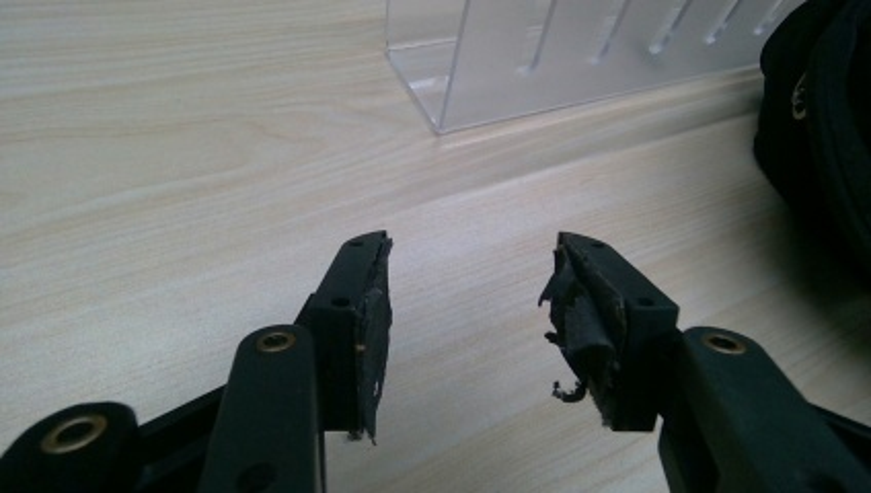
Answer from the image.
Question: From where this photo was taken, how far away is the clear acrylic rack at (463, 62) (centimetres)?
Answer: 17.0

